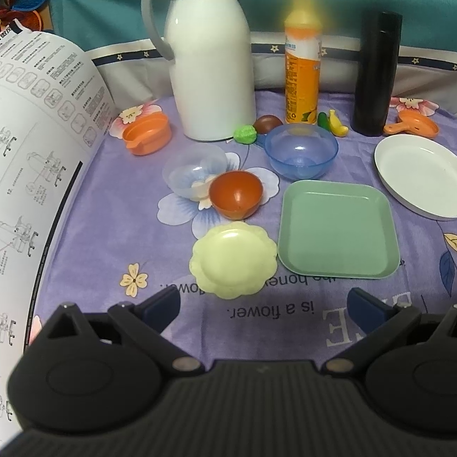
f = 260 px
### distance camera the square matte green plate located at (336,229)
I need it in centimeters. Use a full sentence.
The distance between the lens and the square matte green plate located at (336,229) is 30.6 centimeters.

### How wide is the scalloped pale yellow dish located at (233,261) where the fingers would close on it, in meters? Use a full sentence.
The width of the scalloped pale yellow dish located at (233,261) is 0.099 meters.

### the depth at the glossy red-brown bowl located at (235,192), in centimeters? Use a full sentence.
Along the camera's viewing axis, the glossy red-brown bowl located at (235,192) is 32.7 centimeters out.

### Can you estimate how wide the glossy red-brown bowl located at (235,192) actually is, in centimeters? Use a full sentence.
To fit around the glossy red-brown bowl located at (235,192), the fingers should spread 6.3 centimeters.

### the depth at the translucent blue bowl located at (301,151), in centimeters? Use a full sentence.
The translucent blue bowl located at (301,151) has a depth from the camera of 39.7 centimeters.

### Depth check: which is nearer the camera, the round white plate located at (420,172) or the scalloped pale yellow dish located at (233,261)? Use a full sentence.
Between the round white plate located at (420,172) and the scalloped pale yellow dish located at (233,261), the one closer to the camera is the scalloped pale yellow dish.

